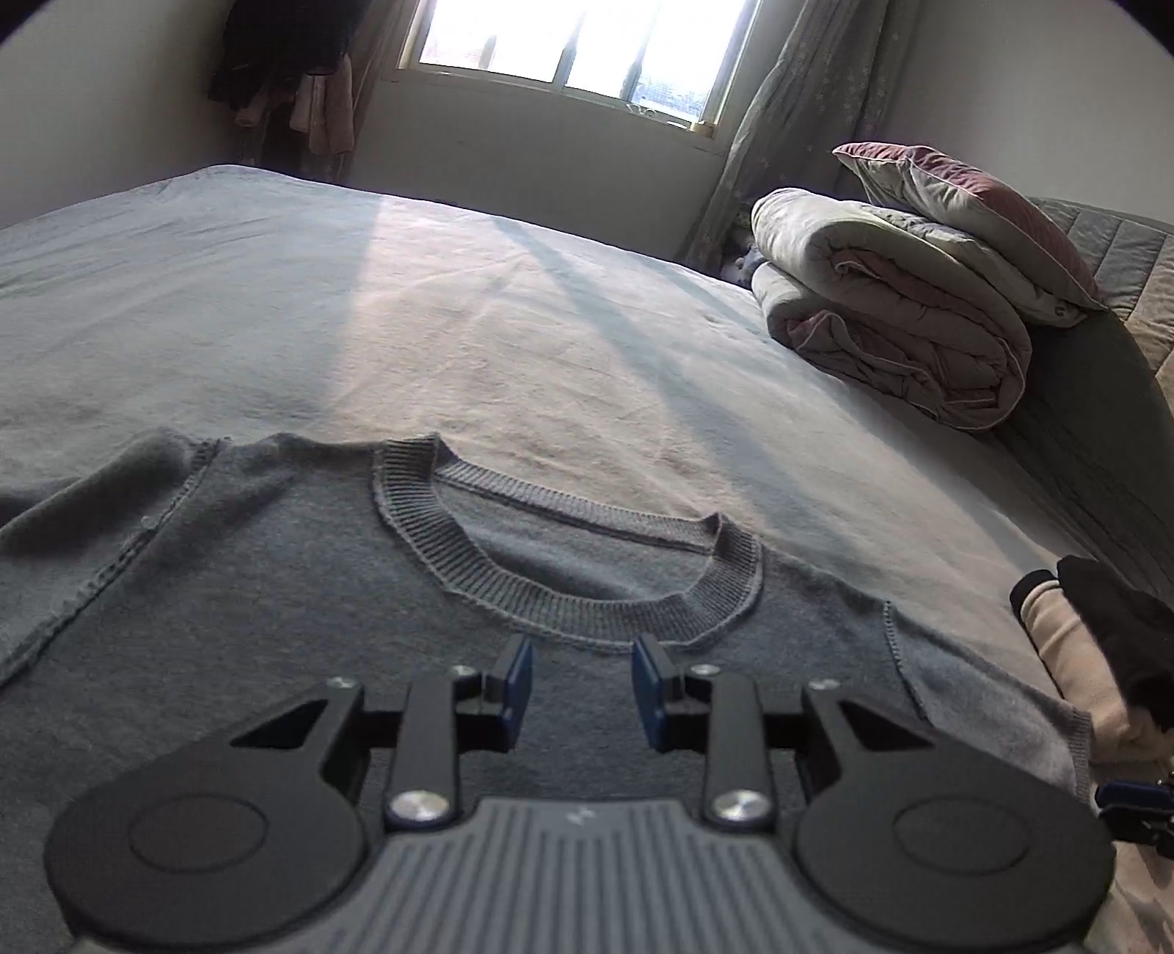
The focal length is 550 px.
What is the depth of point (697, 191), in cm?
190.0
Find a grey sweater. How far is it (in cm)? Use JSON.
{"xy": [181, 588], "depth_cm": 15.9}
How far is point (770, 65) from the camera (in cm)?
156.2
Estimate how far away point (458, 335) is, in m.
0.421
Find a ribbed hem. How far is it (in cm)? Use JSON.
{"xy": [409, 468], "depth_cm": 24.2}
